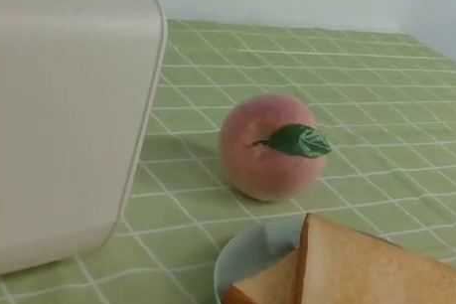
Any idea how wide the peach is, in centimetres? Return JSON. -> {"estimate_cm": 7.2}
